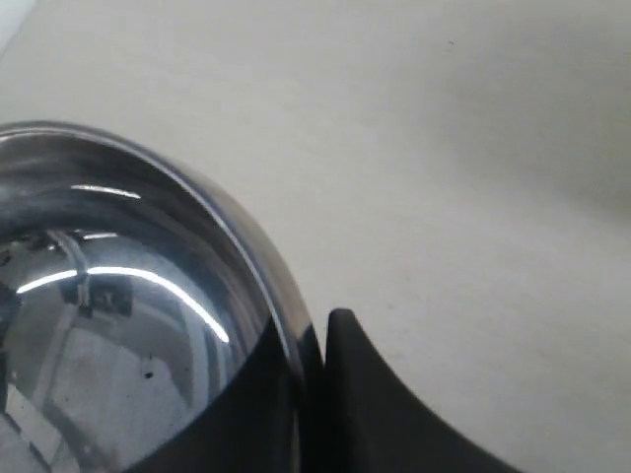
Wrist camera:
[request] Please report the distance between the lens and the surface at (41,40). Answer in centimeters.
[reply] 59.8
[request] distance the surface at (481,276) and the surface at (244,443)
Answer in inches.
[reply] 8.5
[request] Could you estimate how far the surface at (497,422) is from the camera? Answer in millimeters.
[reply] 229
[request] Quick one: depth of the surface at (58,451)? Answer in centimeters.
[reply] 14.6
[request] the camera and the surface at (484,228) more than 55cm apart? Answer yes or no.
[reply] No
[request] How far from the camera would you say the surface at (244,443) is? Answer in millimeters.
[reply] 65
